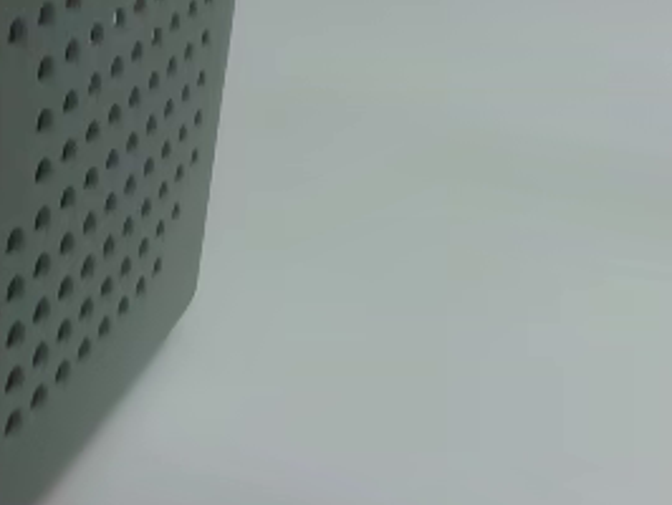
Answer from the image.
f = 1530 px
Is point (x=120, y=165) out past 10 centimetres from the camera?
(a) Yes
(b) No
a
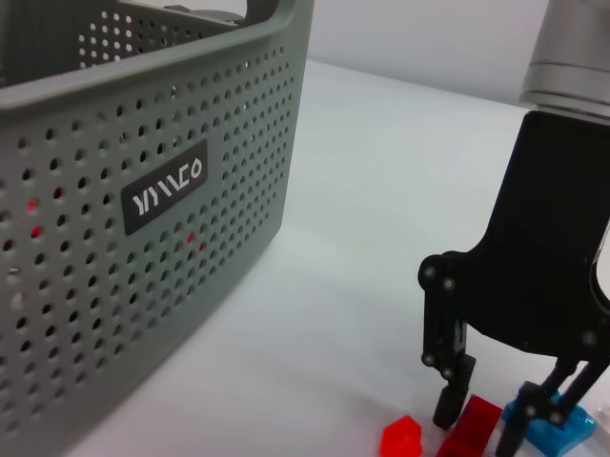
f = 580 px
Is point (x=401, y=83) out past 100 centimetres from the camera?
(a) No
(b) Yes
a
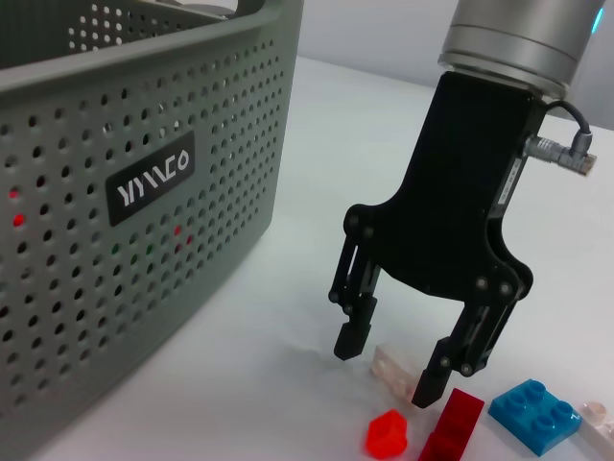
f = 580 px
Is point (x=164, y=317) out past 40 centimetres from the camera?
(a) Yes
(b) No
b
